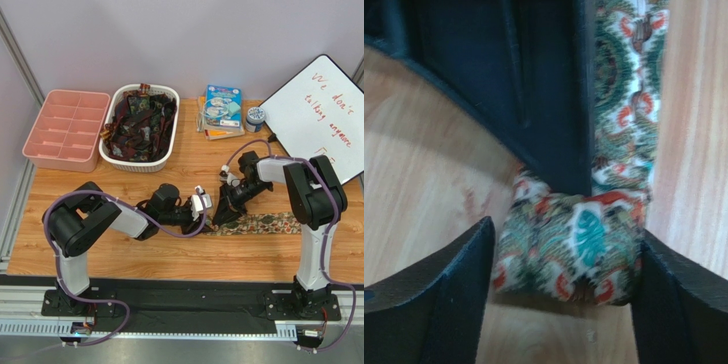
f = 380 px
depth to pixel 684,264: 0.10 meters
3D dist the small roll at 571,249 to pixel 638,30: 0.08 meters
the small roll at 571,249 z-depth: 0.12 meters
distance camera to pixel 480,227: 0.13 meters
